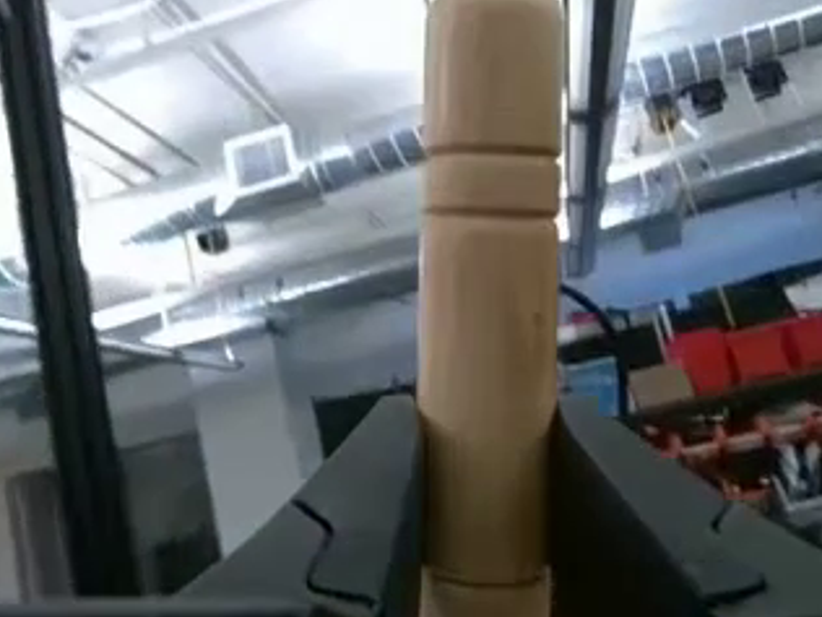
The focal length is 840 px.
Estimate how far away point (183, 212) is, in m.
4.276
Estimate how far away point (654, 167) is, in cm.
459.2
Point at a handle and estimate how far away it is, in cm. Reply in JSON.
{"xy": [487, 337], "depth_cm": 9.3}
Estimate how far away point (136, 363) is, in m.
5.189
